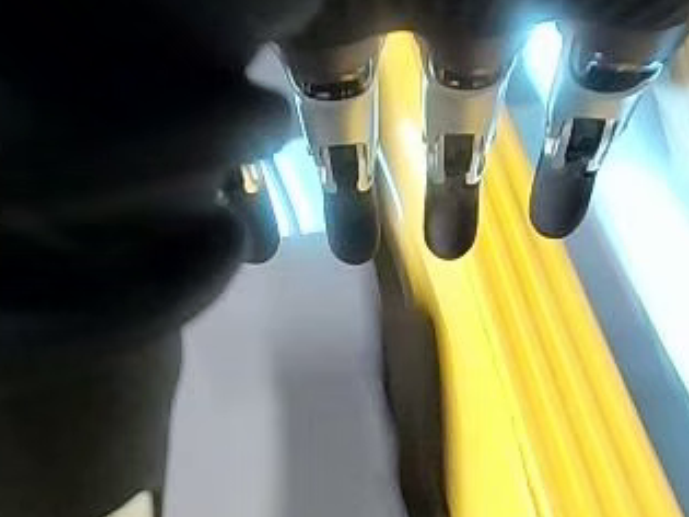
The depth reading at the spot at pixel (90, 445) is 7.2 cm.
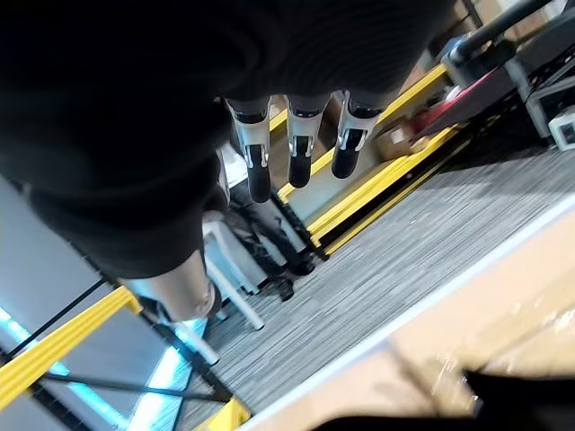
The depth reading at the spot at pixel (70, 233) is 6.4 cm.
